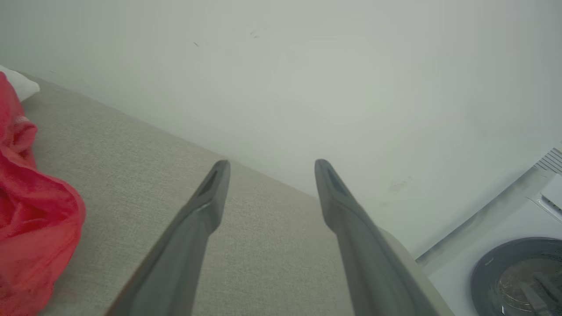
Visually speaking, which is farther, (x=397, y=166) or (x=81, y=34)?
(x=397, y=166)

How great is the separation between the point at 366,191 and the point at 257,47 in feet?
2.070

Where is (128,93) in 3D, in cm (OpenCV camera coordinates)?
(-37.0, -14.3, 52.4)

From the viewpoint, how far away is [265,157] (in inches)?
26.38

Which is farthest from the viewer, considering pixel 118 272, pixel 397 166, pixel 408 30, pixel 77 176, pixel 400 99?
pixel 397 166

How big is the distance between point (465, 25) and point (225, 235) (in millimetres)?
831

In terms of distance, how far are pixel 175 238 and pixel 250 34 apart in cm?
54.2

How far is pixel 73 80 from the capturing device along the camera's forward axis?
49.1 cm

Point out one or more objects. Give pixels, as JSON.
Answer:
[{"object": "white machine", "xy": [518, 272]}]

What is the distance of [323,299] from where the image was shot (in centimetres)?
29.8

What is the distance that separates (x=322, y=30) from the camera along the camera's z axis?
534mm

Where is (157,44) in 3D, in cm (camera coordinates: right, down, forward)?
(-27.9, -24.9, 48.8)

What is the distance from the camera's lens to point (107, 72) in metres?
0.496

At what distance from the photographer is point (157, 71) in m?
0.513

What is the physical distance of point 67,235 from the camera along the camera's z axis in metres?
0.139

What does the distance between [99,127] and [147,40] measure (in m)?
0.266

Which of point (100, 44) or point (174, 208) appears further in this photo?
point (100, 44)

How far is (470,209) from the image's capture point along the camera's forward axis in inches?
38.54
